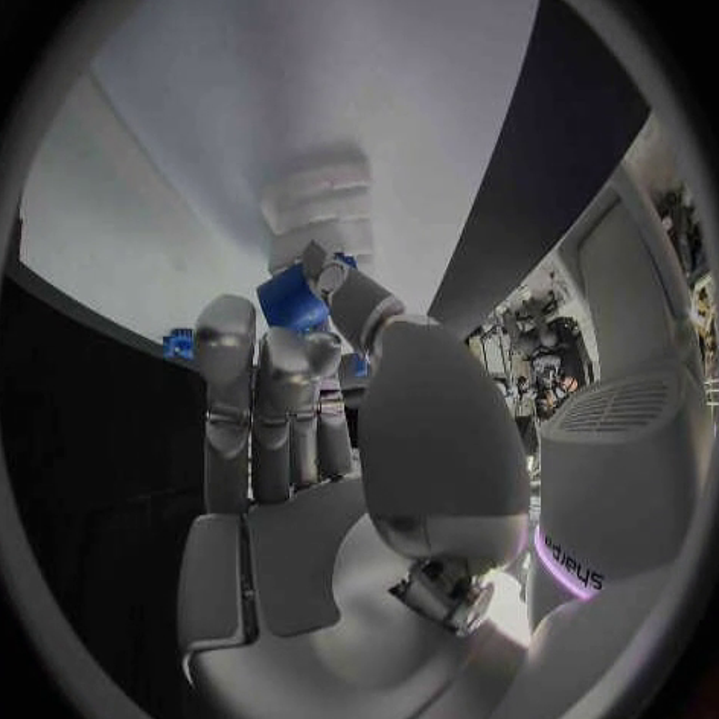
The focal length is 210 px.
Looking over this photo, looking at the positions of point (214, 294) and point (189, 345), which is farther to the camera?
point (189, 345)

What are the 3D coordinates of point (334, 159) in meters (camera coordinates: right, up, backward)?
(-0.011, 0.074, -0.077)

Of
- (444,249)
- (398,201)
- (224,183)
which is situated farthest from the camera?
(444,249)

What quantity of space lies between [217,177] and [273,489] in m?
0.123

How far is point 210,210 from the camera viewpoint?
84mm

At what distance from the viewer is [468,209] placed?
0.345ft

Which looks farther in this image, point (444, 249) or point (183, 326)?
point (183, 326)

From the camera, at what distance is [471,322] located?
10.28 inches

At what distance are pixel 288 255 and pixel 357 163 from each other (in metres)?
0.067

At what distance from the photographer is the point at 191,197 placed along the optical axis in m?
0.072

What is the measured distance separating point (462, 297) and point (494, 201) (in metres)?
0.110

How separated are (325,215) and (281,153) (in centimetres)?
3.4

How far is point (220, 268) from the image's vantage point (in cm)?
12.5

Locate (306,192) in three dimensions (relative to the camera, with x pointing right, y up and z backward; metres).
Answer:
(-0.026, 0.066, -0.086)

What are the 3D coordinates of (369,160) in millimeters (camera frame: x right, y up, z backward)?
(5, 75, -79)

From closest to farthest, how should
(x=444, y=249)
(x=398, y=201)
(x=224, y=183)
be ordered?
1. (x=224, y=183)
2. (x=398, y=201)
3. (x=444, y=249)

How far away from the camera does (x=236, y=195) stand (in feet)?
0.269

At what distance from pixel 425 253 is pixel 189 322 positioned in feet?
0.807

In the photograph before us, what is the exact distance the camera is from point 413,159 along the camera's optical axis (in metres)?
0.079

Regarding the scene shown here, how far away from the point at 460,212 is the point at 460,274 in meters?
0.067

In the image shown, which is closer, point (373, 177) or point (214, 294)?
point (373, 177)

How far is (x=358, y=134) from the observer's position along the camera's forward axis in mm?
68

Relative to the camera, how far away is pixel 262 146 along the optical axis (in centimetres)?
6.5
